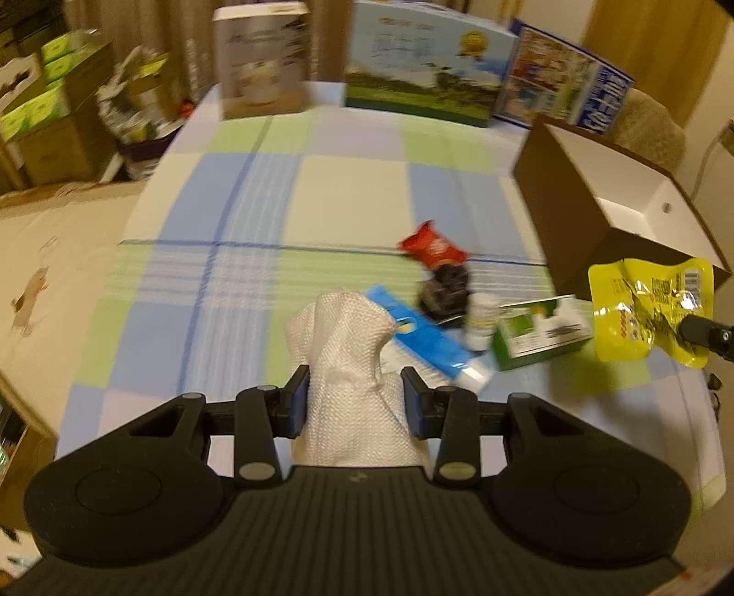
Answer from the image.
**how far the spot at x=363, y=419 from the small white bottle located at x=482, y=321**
approximately 19.8 centimeters

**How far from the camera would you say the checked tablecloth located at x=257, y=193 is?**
approximately 38.9 centimeters

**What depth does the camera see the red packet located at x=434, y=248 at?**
approximately 34.6 centimeters

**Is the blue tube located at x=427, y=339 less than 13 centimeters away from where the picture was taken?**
nope

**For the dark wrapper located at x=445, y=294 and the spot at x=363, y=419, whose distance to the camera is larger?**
the dark wrapper located at x=445, y=294

